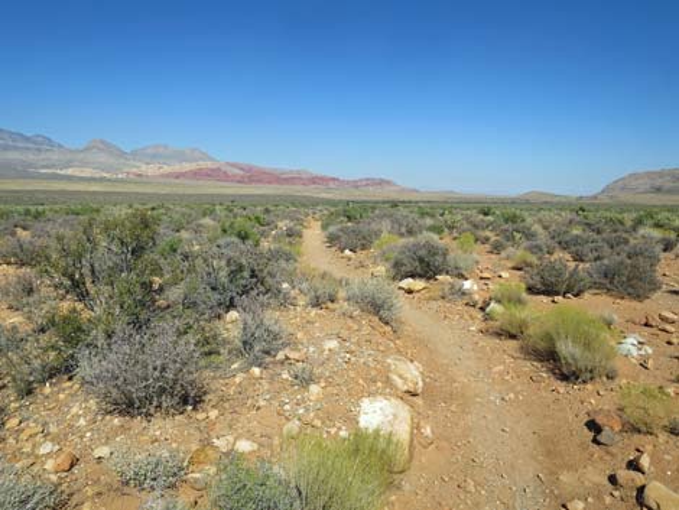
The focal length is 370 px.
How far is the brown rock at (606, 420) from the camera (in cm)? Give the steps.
Edge pixels: (590, 416), (622, 424)
True size: about 35.3 cm
Apparent size = sqrt((622 - 590)^2 + (424 - 416)^2) = 33 px
Distance from the camera = focal length * true size / apparent size = 370 * 35.3 / 33 = 395.8 cm
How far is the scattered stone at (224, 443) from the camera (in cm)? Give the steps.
Edge pixels: (212, 441), (234, 441)
True size: about 19.5 cm
Apparent size = 234 - 212 = 22 px
Distance from the camera = focal length * true size / apparent size = 370 * 19.5 / 22 = 328.0 cm
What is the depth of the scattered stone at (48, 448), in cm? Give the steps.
Edge pixels: (38, 452), (59, 447)
True size: about 17.6 cm
Apparent size = sqrt((59 - 38)^2 + (452 - 447)^2) = 22 px
Distance from the camera = focal length * true size / apparent size = 370 * 17.6 / 22 = 296.0 cm
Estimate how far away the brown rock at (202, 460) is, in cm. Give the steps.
Edge pixels: (187, 466), (220, 453)
True size: about 28.5 cm
Apparent size = sqrt((220 - 187)^2 + (466 - 453)^2) = 35 px
Distance from the camera = focal length * true size / apparent size = 370 * 28.5 / 35 = 301.3 cm
